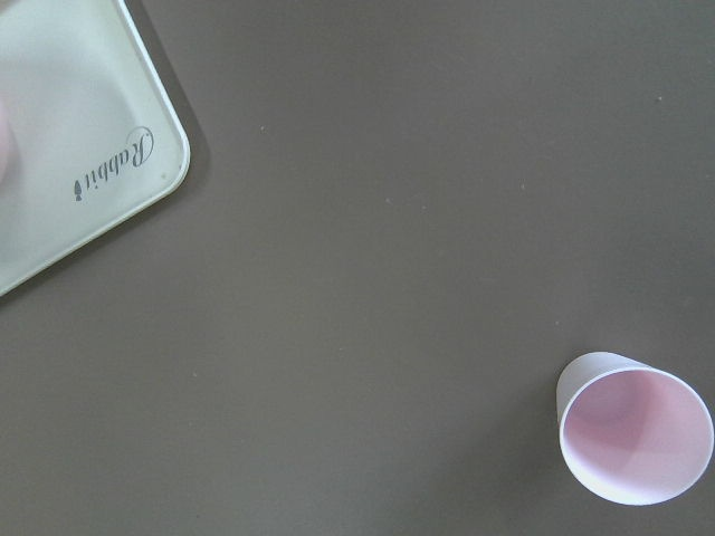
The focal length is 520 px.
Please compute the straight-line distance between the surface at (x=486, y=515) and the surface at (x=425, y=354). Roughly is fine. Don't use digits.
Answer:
Thirteen centimetres
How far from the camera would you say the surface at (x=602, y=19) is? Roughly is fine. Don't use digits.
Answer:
Thirty-four centimetres
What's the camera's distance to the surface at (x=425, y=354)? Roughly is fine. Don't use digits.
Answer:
Thirty-eight centimetres
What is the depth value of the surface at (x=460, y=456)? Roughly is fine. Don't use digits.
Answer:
Thirty-eight centimetres
